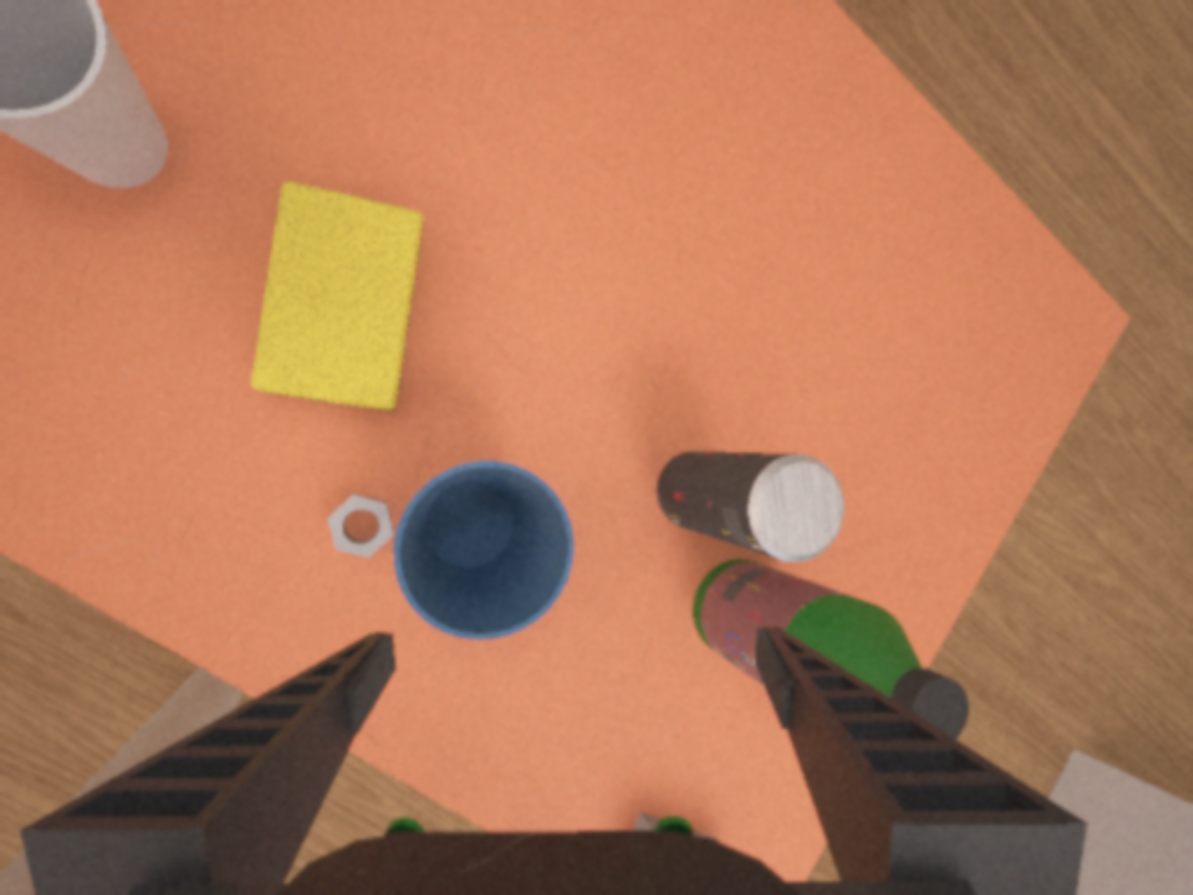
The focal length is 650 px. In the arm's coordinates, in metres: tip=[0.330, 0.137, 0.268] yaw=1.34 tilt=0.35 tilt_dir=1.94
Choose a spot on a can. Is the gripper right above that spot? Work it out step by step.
Can: pixel (753, 499)
Going straight down, the gripper lands at: (479, 524)
Gap right in the image: about 0.118 m
Gap up in the image: about 0.021 m
Image right, in the arm's axes = (cos(yaw), sin(yaw)) = (cos(1.34), sin(1.34)) = (0.229, 0.973)
Image up, in the arm's axes = (-sin(yaw), cos(yaw)) = (-0.973, 0.229)
Move = gap right * image right + gap up * image up = 0.118 * (0.229, 0.973) + 0.021 * (-0.973, 0.229) = (0.007, 0.120) m
New position = tip + move = (0.330, 0.137) + (0.007, 0.120) = (0.337, 0.257) m
Distance to move = sqrt(0.007^2 + 0.120^2) = 0.120 m
Lined up (within 0.02 m)? 0.120 >= 0.02, so no
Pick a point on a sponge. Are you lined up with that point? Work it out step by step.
Sponge: pixel (336, 299)
Going straight down, the gripper lands at: (479, 524)
Gap right in the image: about -0.077 m
Gap up in the image: about 0.130 m
Image right, in the arm's axes = (cos(yaw), sin(yaw)) = (cos(1.34), sin(1.34)) = (0.229, 0.973)
Image up, in the arm's axes = (-sin(yaw), cos(yaw)) = (-0.973, 0.229)
Move = gap right * image right + gap up * image up = -0.077 * (0.229, 0.973) + 0.130 * (-0.973, 0.229) = (-0.144, -0.045) m
New position = tip + move = (0.330, 0.137) + (-0.144, -0.045) = (0.186, 0.092) m
Distance to move = sqrt((-0.144)^2 + (-0.045)^2) = 0.151 m
Lined up (within 0.02 m)? 0.151 >= 0.02, so no
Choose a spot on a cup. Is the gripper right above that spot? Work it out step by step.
Cup: pixel (483, 551)
Going straight down, the gripper lands at: (479, 524)
Gap right in the image: about 0.002 m
Gap up in the image: about -0.017 m
Image right, in the arm's axes = (cos(yaw), sin(yaw)) = (cos(1.34), sin(1.34)) = (0.229, 0.973)
Image up, in the arm's axes = (-sin(yaw), cos(yaw)) = (-0.973, 0.229)
Move = gap right * image right + gap up * image up = 0.002 * (0.229, 0.973) + (-0.017) * (-0.973, 0.229) = (0.017, -0.002) m
New position = tip + move = (0.330, 0.137) + (0.017, -0.002) = (0.347, 0.135) m
Distance to move = sqrt(0.017^2 + (-0.002)^2) = 0.017 m
Lined up (within 0.02 m)? 0.017 < 0.02, so yes
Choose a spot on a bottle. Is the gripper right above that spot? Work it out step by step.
Bottle: pixel (828, 630)
Going straight down, the gripper lands at: (479, 524)
Gap right in the image: about 0.158 m
Gap up in the image: about -0.045 m
Image right, in the arm's axes = (cos(yaw), sin(yaw)) = (cos(1.34), sin(1.34)) = (0.229, 0.973)
Image up, in the arm's axes = (-sin(yaw), cos(yaw)) = (-0.973, 0.229)
Move = gap right * image right + gap up * image up = 0.158 * (0.229, 0.973) + (-0.045) * (-0.973, 0.229) = (0.080, 0.143) m
New position = tip + move = (0.330, 0.137) + (0.080, 0.143) = (0.410, 0.280) m
Distance to move = sqrt(0.080^2 + 0.143^2) = 0.164 m
Lined up (within 0.02 m)? 0.164 >= 0.02, so no
